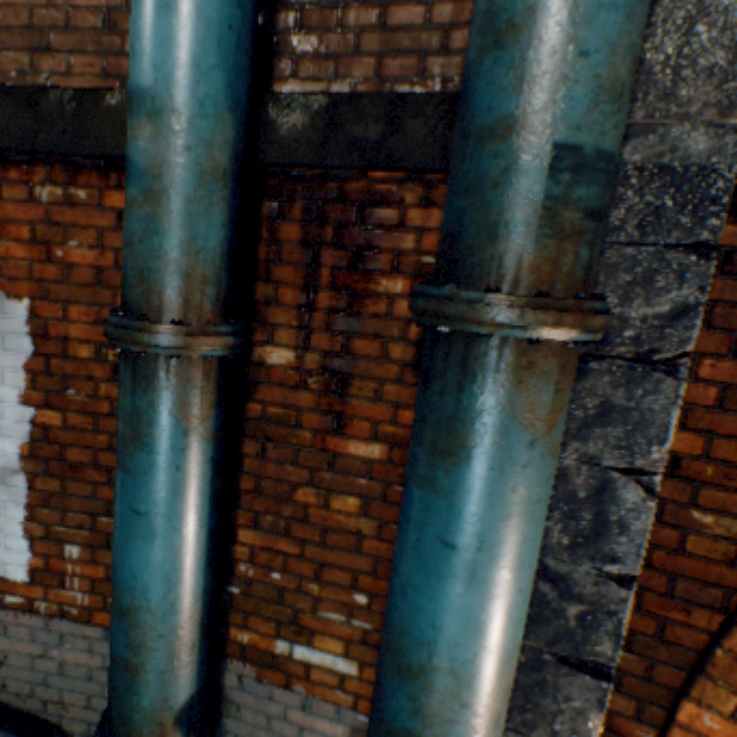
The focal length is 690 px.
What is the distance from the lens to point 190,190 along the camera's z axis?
2.55 metres

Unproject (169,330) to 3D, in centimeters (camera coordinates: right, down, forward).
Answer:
(-77, -14, 255)

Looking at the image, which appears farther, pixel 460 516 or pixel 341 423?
pixel 341 423

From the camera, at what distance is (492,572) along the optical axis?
2441 mm

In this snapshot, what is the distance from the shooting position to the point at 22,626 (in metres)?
3.50

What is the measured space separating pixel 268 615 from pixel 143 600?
775mm

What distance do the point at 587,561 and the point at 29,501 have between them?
2.70m

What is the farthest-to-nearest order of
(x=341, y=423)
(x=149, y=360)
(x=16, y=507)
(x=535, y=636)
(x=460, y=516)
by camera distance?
(x=16, y=507) > (x=341, y=423) > (x=535, y=636) > (x=149, y=360) > (x=460, y=516)

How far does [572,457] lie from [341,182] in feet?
4.75

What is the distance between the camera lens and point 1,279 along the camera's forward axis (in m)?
3.22

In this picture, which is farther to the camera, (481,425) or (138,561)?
(138,561)

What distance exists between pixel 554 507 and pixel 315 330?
1227 millimetres

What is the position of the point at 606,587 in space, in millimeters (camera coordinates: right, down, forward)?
(858, 824, 2703)

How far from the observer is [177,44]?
2.46 m

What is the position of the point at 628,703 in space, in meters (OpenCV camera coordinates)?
(1.02, 1.36, 2.90)

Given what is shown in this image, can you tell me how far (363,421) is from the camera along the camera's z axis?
3.13 m

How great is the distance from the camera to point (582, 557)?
272cm

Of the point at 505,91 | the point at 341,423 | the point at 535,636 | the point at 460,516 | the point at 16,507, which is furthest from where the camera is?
the point at 16,507

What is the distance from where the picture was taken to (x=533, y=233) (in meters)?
2.27

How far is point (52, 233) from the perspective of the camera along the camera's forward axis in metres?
3.19

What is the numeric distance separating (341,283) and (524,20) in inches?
47.6

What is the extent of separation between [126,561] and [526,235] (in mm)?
2008

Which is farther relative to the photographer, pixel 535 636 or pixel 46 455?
pixel 46 455
